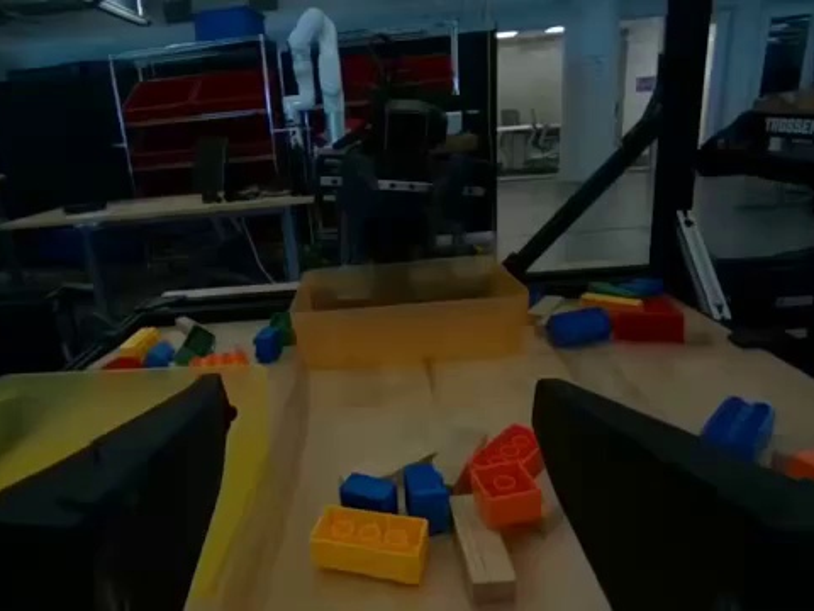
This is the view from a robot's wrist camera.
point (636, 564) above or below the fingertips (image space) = below
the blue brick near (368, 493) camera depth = 343 mm
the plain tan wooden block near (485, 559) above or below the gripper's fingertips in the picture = below
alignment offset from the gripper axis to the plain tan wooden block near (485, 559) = 70 mm to the right, then 178 mm down
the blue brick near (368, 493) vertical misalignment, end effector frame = 169 mm down
